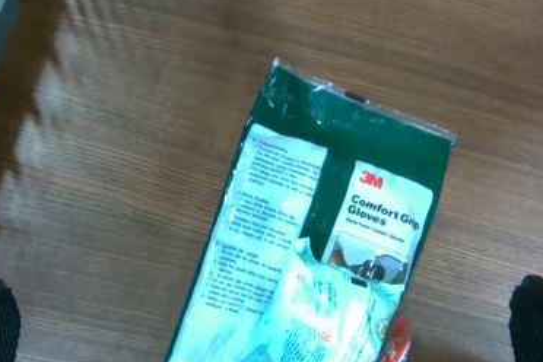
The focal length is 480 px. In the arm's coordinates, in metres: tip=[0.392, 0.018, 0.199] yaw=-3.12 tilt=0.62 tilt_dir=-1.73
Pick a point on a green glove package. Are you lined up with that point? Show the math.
Green glove package: at (340, 161)
Where the gripper would land if it went straight down: (223, 240)
Offset right in the picture ~ 0.074 m
Offset up in the picture ~ 0.050 m
Picture right, in the arm's axes = (cos(yaw), sin(yaw)) = (cos(-3.12), sin(-3.12)) = (-1.000, -0.022)
Picture up, in the arm's axes = (-sin(yaw), cos(yaw)) = (0.022, -1.000)
Move = offset right * picture right + offset up * picture up = 0.074 * (-1.000, -0.022) + 0.050 * (0.022, -1.000) = (-0.073, -0.052) m
Target = tip + move = (0.392, 0.018) + (-0.073, -0.052) = (0.319, -0.034) m
Length of the move = sqrt((-0.073)**2 + (-0.052)**2) = 0.090 m
Lined up (within 0.02 m)? 0.090 >= 0.02, so no
